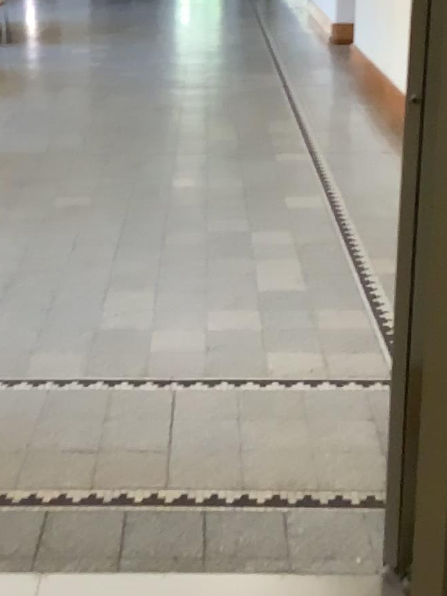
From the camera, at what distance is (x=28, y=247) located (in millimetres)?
4690

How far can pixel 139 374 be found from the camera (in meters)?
3.54

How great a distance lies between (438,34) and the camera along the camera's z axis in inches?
79.4

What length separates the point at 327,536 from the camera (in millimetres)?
2651

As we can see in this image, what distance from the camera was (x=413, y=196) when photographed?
2160mm

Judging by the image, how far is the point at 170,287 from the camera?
168 inches

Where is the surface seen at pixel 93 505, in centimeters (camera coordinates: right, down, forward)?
(-33, 53, 277)

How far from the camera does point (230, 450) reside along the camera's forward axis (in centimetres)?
306

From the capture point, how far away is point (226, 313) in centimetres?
402

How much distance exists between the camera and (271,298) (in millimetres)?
4148
